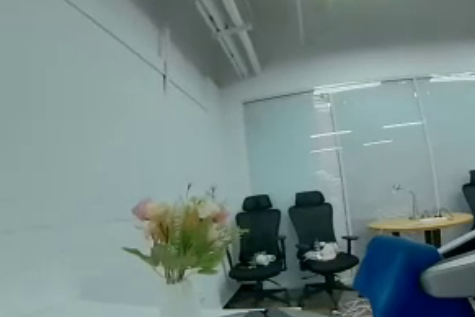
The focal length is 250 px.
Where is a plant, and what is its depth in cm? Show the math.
Position in the image: (182, 241)
Endpoints: (174, 202), (189, 273)
Size in the image = sqrt((189 - 174)^2 + (273 - 202)^2) = 73 px
Physical size ≈ 11.7 cm
Distance = focal length * physical size / size in the image = 250 * 11.7 / 73 = 40.1 cm
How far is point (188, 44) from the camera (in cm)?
223.5
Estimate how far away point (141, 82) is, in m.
1.493
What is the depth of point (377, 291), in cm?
21.0
